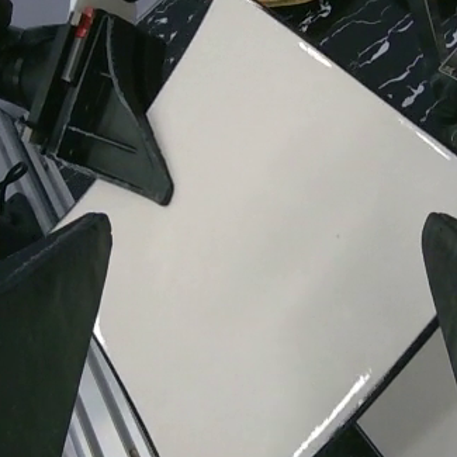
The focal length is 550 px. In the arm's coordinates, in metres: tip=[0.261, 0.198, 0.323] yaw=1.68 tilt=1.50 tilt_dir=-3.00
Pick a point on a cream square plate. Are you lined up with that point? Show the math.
Cream square plate: at (267, 297)
Where the gripper would land, going straight down: (373, 343)
Error right in the picture ≈ -0.051 m
Error up in the picture ≈ 0.030 m
Picture right, in the arm's axes = (cos(yaw), sin(yaw)) = (cos(1.68), sin(1.68)) = (-0.109, 0.994)
Picture up, in the arm's axes = (-sin(yaw), cos(yaw)) = (-0.994, -0.109)
Move = error right · picture right + error up · picture up = -0.051 · (-0.109, 0.994) + 0.030 · (-0.994, -0.109) = (-0.024, -0.054) m
New position = tip + move = (0.261, 0.198) + (-0.024, -0.054) = (0.237, 0.144) m
Distance to move = √((-0.024)² + (-0.054)²) = 0.059 m
Lined up (within 0.02 m)? 0.059 ≥ 0.02, so no
